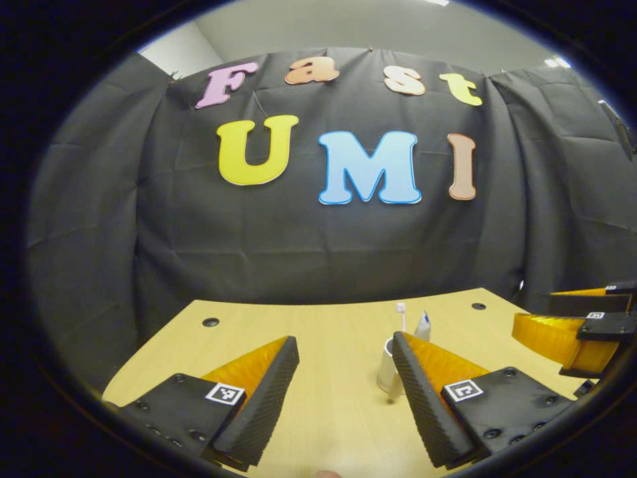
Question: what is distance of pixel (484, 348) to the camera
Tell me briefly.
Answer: From the viewpoint of this photo, pixel (484, 348) is 12.2in away.

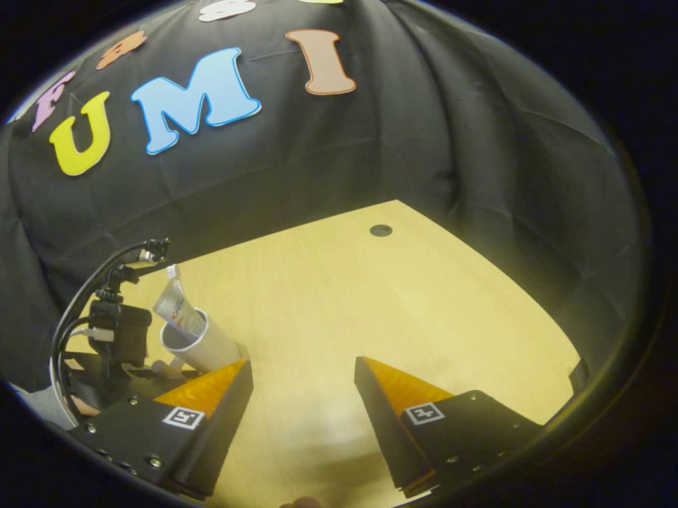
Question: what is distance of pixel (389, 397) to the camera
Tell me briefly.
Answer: From the viewpoint of this photo, pixel (389, 397) is 3.7in away.

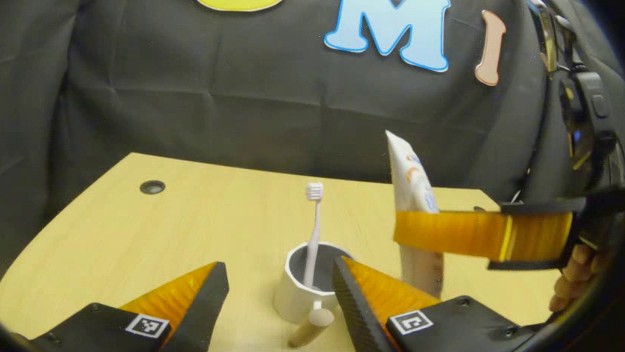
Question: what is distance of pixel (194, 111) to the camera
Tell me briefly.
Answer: From the viewpoint of this photo, pixel (194, 111) is 21.4in away.

